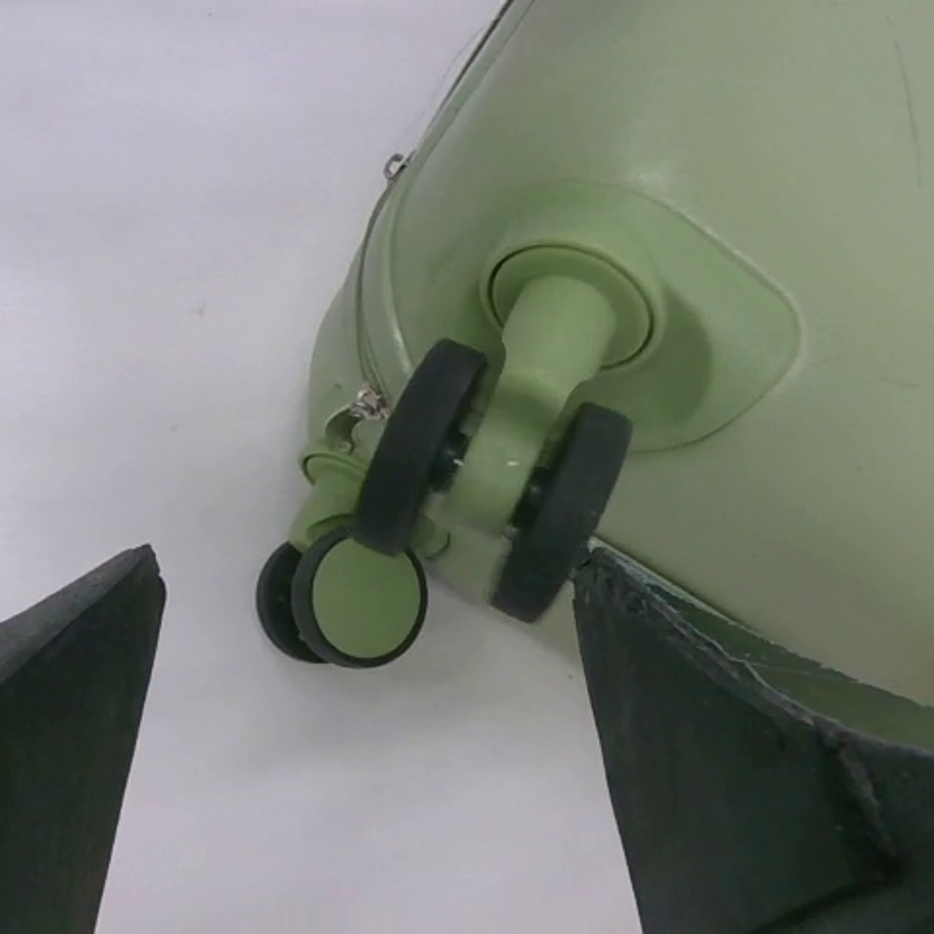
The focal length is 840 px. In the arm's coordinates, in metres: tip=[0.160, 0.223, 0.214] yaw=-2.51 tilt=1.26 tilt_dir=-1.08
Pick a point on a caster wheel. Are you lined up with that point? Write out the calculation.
Caster wheel: at (557, 516)
Spot straight below the gripper: (164, 679)
Error right in the picture ~ 0.048 m
Error up in the picture ~ 0.017 m
Picture right, in the arm's axes = (cos(yaw), sin(yaw)) = (cos(-2.51), sin(-2.51)) = (-0.807, -0.590)
Picture up, in the arm's axes = (-sin(yaw), cos(yaw)) = (0.590, -0.807)
Move = error right * picture right + error up * picture up = 0.048 * (-0.807, -0.590) + 0.017 * (0.590, -0.807) = (-0.029, -0.042) m
Target = tip + move = (0.160, 0.223) + (-0.029, -0.042) = (0.131, 0.181) m
Distance to move = sqrt((-0.029)**2 + (-0.042)**2) = 0.051 m
Lined up (within 0.02 m)? 0.051 >= 0.02, so no
